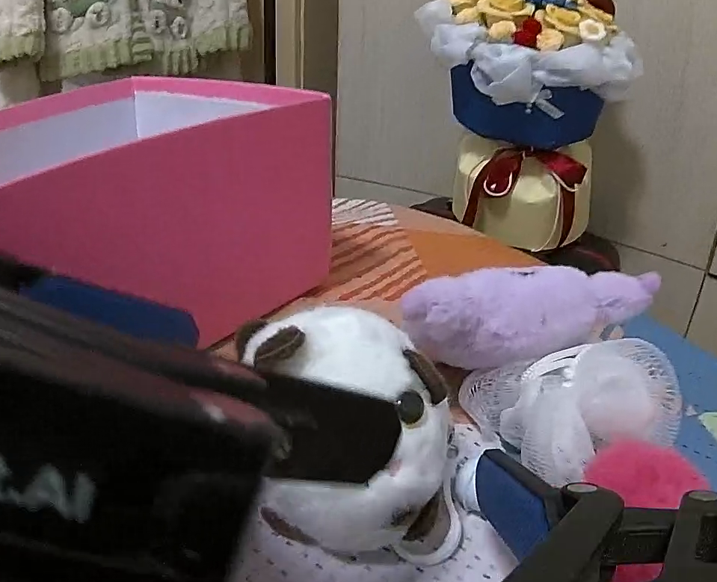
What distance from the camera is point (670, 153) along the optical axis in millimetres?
758

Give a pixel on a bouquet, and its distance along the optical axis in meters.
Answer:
(532, 61), 0.567 meters

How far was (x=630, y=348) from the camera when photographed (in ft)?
0.607

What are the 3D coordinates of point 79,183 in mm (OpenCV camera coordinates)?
(-102, -41, 185)

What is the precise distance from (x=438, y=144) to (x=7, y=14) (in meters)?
0.817

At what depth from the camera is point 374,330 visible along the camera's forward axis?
163mm

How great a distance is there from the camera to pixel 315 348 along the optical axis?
0.158 meters

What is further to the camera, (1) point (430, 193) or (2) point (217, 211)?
(1) point (430, 193)

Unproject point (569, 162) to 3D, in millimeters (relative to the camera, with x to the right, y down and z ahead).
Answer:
(270, -168, 669)

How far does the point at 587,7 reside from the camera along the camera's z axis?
58.8 cm

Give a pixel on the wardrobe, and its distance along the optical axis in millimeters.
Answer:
(667, 39), 690 millimeters

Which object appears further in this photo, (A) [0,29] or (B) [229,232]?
(A) [0,29]

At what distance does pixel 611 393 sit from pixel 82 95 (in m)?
0.389

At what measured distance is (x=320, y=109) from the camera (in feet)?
0.923

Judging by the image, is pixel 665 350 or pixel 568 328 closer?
pixel 568 328

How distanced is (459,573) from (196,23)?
3.796ft

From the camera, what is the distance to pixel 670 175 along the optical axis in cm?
77.2

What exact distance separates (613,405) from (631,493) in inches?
1.37

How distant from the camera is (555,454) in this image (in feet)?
0.589
